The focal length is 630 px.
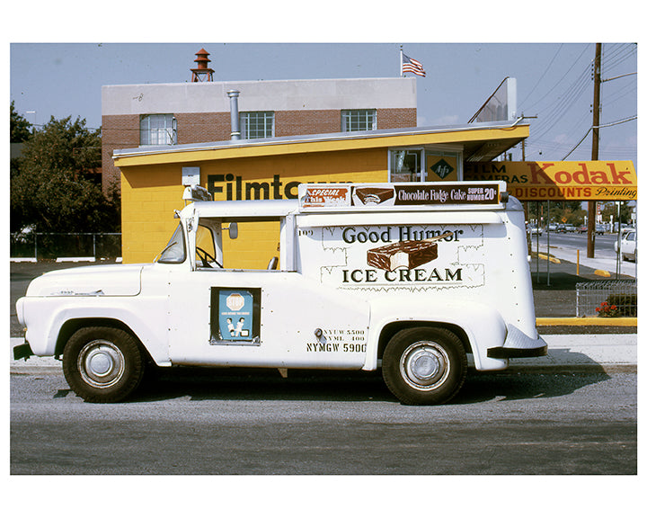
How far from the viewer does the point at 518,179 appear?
731 inches

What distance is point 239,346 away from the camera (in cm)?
696

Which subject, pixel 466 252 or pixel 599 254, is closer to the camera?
pixel 466 252

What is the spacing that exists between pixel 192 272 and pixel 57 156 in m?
33.3

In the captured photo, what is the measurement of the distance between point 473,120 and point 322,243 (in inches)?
552

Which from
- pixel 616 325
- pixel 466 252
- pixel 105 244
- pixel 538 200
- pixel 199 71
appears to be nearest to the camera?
pixel 466 252

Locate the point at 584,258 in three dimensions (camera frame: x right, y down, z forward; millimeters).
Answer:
(14631, -25, 35219)

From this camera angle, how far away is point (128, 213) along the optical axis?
48.9 ft

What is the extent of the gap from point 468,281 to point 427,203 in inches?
39.0

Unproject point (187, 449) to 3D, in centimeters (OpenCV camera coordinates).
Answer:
(-122, 171, 565)

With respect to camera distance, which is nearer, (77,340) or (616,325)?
(77,340)

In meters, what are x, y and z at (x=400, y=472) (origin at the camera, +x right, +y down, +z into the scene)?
(0.63, 1.74, 5.12)

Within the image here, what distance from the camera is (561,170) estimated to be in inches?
752

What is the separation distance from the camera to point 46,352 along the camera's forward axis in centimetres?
723

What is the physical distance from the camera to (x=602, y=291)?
494 inches

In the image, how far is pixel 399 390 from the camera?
695 centimetres

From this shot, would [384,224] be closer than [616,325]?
Yes

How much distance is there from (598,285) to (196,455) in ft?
32.0

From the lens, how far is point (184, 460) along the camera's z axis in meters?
5.35

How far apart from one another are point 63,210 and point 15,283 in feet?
43.1

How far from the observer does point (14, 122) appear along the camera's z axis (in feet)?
167

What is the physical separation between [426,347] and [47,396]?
4557 millimetres

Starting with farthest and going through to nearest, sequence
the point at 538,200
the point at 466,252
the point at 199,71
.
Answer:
1. the point at 199,71
2. the point at 538,200
3. the point at 466,252
